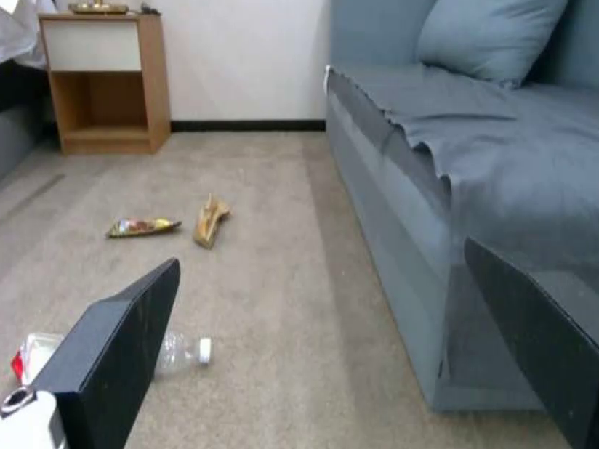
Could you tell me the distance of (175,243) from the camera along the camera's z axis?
99.0 cm

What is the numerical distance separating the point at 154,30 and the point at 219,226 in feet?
3.109

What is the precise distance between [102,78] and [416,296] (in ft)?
5.708

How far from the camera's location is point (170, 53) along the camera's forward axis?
175.8cm

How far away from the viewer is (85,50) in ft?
4.662

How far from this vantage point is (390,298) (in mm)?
758

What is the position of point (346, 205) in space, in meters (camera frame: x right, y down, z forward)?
(0.154, -0.047, 1.199)

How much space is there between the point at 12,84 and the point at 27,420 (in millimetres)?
1727

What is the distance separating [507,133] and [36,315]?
94.4 cm

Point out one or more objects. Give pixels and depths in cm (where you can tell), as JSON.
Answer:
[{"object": "tan peel", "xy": [210, 220], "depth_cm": 100.7}, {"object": "clear bottle", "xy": [183, 352]}, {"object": "red-and-white wrapper", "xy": [33, 354], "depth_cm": 59.7}, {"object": "snack packet", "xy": [142, 227], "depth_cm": 102.6}]

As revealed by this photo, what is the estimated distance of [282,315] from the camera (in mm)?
765

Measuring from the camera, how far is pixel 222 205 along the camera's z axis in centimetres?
110.6

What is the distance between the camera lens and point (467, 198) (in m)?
0.416

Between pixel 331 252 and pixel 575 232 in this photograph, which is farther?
pixel 331 252

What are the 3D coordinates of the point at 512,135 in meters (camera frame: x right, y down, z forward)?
(0.350, -0.110, 0.593)

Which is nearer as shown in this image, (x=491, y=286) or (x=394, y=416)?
(x=491, y=286)

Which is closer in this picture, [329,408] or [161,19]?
[329,408]

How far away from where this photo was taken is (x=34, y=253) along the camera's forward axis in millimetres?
931
